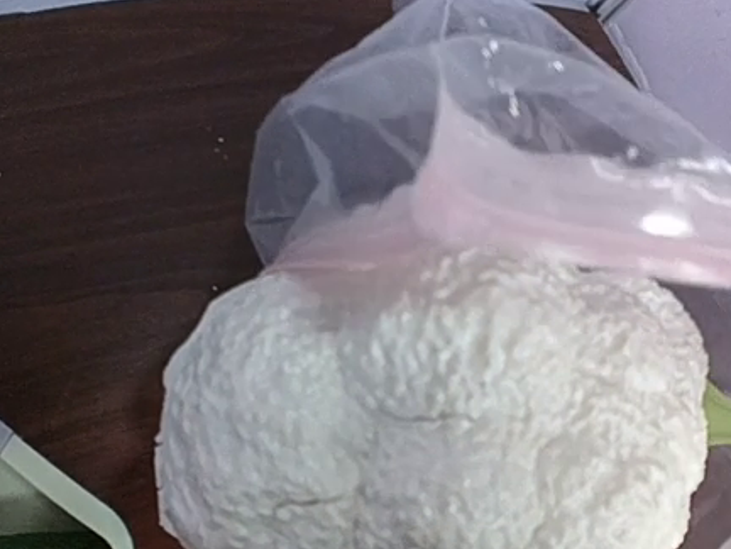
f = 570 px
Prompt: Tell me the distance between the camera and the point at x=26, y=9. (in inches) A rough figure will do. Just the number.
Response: 13

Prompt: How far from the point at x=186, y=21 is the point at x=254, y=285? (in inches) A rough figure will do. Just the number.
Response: 14

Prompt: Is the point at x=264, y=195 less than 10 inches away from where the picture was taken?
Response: Nope

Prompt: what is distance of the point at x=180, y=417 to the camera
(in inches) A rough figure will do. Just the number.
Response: 3

